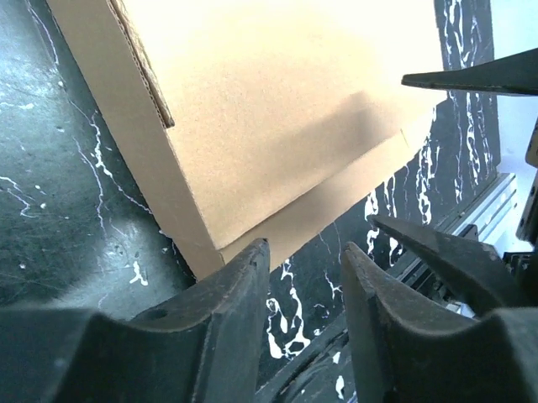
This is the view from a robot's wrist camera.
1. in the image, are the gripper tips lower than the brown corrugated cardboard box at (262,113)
yes
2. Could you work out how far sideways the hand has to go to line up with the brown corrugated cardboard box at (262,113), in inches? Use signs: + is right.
-0.8
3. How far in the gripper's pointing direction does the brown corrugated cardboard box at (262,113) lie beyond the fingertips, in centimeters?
7.0
